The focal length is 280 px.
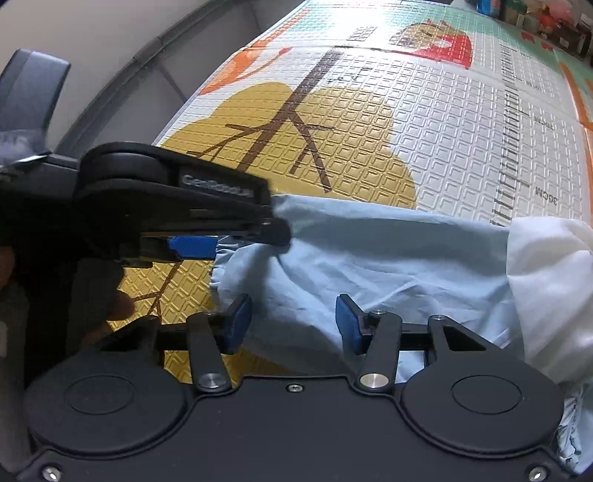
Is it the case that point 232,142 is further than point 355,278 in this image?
Yes

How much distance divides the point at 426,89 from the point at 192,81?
124.8 cm

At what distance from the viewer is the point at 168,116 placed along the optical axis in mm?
1105

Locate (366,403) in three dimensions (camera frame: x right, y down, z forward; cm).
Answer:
(1.4, 3.3, 4.8)

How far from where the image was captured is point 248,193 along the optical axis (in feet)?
0.351

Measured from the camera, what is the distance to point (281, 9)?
1.118 m

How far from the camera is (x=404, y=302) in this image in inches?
5.72

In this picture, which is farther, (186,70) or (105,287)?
(186,70)

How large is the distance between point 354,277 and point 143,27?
1.324m

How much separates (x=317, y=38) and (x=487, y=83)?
0.874 ft

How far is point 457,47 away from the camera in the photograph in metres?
0.277

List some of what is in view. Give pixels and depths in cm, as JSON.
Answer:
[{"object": "blue garment", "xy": [389, 252], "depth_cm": 17.3}]

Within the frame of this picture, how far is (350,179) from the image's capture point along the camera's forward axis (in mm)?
221

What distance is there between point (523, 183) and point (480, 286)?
11.4cm

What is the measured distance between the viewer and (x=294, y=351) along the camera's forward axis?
0.511 ft

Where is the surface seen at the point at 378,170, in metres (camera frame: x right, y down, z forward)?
(0.066, -0.056, 0.217)

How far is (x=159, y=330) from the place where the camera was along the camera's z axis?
0.078 metres

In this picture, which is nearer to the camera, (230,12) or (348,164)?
(348,164)
